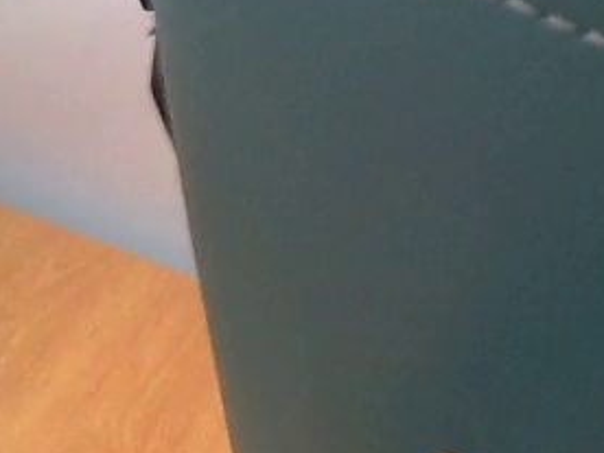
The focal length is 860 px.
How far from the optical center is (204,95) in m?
0.094

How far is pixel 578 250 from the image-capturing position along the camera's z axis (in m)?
0.059

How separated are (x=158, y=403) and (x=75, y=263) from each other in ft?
0.591

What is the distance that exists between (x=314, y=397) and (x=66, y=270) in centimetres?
67.4

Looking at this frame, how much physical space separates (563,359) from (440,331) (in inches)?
0.55

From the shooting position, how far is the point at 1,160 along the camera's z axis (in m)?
0.828

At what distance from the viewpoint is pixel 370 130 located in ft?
0.240

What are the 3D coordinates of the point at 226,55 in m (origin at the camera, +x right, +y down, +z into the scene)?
(-0.007, -0.017, 0.087)

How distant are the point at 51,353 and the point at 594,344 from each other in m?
0.629

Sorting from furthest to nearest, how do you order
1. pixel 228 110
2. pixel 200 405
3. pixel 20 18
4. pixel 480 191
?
pixel 20 18
pixel 200 405
pixel 228 110
pixel 480 191

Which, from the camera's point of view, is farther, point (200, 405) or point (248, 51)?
point (200, 405)

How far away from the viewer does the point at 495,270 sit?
0.068 meters

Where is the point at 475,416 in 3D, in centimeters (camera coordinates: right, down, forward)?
(1.6, 1.8, 7.9)

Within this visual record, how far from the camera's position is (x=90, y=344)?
0.673 metres

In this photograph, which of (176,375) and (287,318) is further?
(176,375)

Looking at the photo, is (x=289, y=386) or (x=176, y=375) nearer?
(x=289, y=386)

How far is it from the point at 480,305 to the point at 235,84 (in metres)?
0.034

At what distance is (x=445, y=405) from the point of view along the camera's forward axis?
82mm

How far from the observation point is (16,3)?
77.3 cm

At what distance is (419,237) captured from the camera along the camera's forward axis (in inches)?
2.91

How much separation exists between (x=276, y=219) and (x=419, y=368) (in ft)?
0.074

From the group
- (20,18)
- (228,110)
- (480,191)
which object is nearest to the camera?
(480,191)

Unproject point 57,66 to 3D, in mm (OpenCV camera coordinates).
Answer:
(-207, -138, 785)
